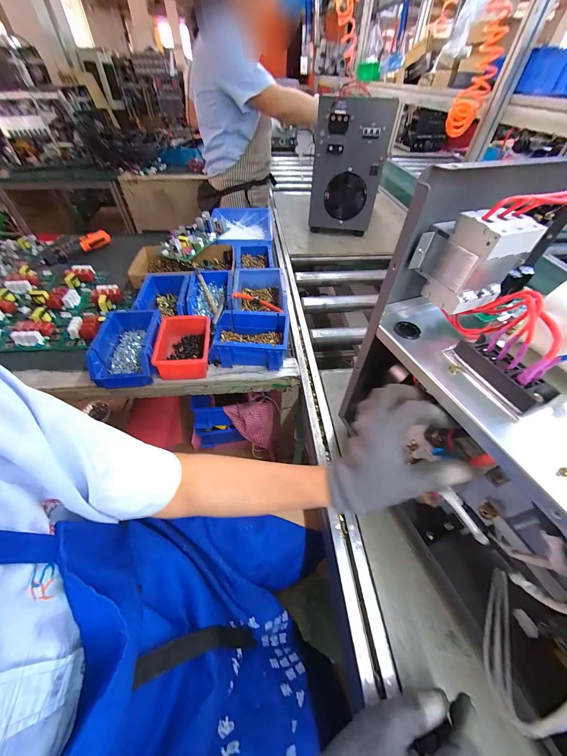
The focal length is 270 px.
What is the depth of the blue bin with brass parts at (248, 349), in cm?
54.6
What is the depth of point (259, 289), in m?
0.61
